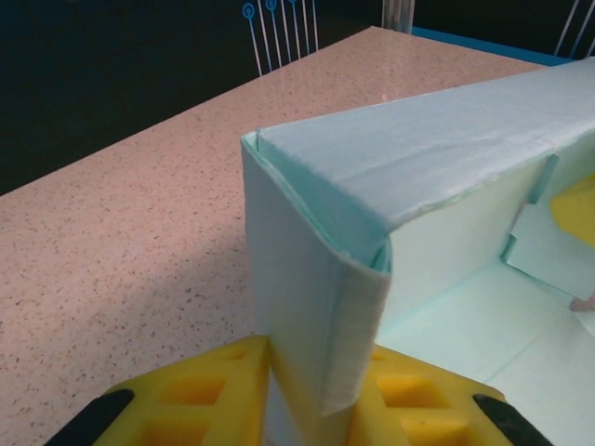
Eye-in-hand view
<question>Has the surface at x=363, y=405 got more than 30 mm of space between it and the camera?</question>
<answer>Yes</answer>
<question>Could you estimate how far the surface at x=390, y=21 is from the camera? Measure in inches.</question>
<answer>Measured from the camera, the surface at x=390, y=21 is 24.0 in away.</answer>
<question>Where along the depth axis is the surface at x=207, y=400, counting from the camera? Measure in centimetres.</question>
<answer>The estimated depth of the surface at x=207, y=400 from the camera is 7.1 cm.</answer>
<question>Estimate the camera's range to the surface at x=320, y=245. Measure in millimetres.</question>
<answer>The distance from the camera to the surface at x=320, y=245 is 50 mm.</answer>
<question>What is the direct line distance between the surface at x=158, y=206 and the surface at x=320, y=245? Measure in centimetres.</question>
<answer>The distance of the surface at x=158, y=206 from the surface at x=320, y=245 is about 31.7 cm.</answer>
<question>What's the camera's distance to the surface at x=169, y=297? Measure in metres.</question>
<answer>Measured from the camera, the surface at x=169, y=297 is 0.263 m away.</answer>
